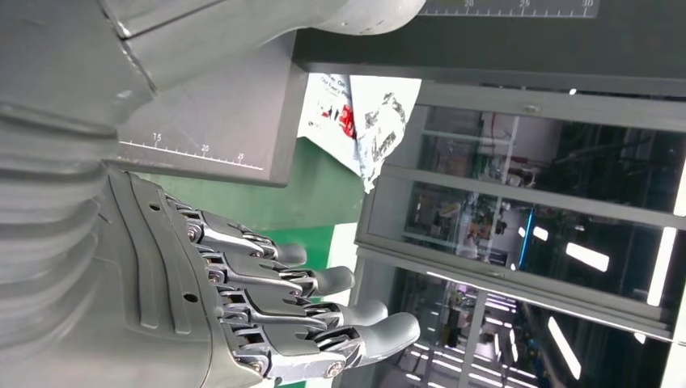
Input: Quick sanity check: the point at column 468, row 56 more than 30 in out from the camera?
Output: Nope
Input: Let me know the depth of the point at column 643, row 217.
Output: 78.1 in, roughly.
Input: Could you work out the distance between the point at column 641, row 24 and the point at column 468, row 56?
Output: Straight line: 4.9 in.
